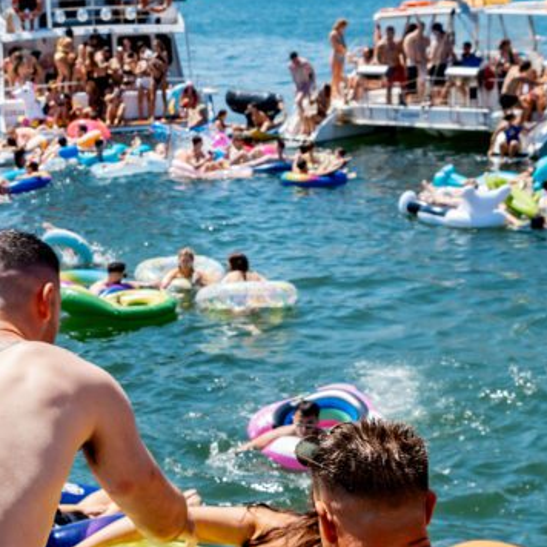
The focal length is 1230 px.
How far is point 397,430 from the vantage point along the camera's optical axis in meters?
3.07

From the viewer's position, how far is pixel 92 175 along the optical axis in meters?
23.0

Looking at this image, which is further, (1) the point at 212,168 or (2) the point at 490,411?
(1) the point at 212,168

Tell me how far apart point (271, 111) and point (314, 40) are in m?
47.0

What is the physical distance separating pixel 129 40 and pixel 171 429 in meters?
19.0

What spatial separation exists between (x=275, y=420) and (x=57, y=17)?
770 inches

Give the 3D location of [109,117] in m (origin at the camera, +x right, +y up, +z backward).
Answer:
(-3.52, 3.36, -26.14)

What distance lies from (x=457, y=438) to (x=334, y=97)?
17086mm

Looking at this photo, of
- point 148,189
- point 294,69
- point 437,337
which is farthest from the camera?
point 294,69

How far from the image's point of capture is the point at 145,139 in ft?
84.0

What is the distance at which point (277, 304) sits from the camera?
1431 centimetres

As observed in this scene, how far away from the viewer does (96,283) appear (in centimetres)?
1453

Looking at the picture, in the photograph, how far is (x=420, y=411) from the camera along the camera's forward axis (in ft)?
36.5

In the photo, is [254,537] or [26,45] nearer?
[254,537]

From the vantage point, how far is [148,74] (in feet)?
87.2

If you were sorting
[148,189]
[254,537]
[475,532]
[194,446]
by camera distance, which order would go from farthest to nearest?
[148,189], [194,446], [475,532], [254,537]

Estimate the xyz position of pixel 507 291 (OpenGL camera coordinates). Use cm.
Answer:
(286, -21, -1526)

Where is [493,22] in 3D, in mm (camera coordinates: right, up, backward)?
(4695, 5362, -26361)

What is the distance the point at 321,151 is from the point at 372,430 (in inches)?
877

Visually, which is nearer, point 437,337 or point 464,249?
point 437,337

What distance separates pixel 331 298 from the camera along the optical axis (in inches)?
597

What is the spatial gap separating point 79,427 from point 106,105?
2318 centimetres

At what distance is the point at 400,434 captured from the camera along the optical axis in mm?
3054
